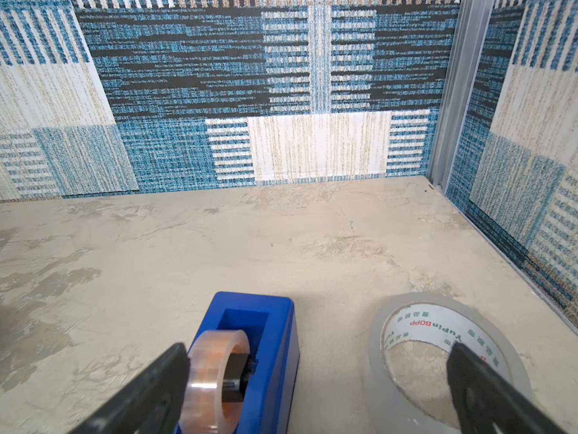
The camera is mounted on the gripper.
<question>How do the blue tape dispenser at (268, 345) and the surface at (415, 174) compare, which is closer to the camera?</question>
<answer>blue tape dispenser at (268, 345)</answer>
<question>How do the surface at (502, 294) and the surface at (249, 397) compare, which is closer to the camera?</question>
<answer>surface at (249, 397)</answer>
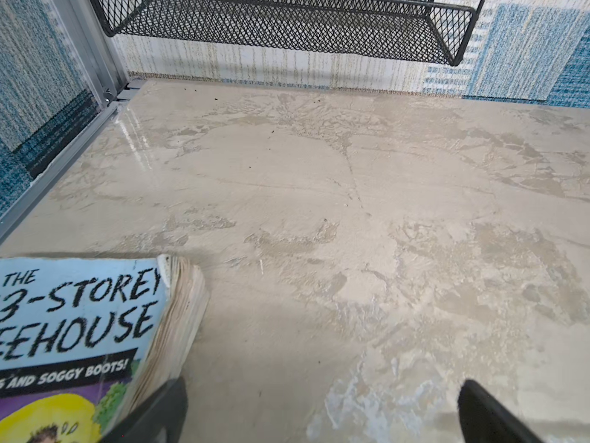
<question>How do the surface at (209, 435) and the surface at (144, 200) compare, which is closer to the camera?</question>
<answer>surface at (209, 435)</answer>
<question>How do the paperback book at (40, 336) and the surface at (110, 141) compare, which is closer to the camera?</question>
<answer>paperback book at (40, 336)</answer>
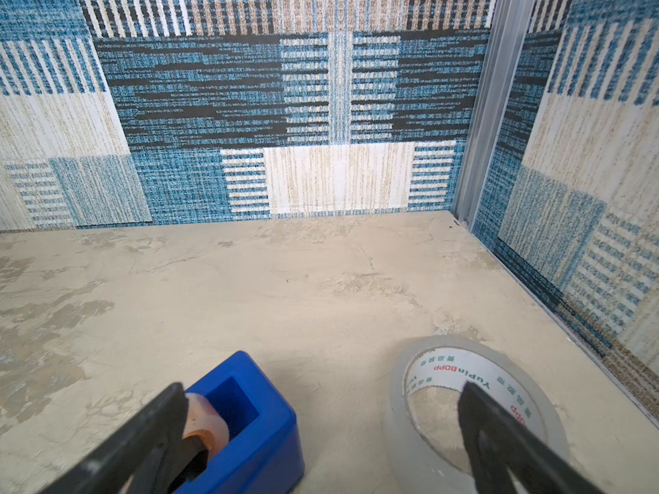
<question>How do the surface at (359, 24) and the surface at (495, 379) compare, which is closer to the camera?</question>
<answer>surface at (495, 379)</answer>
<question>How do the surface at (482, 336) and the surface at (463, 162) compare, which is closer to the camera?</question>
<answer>surface at (482, 336)</answer>
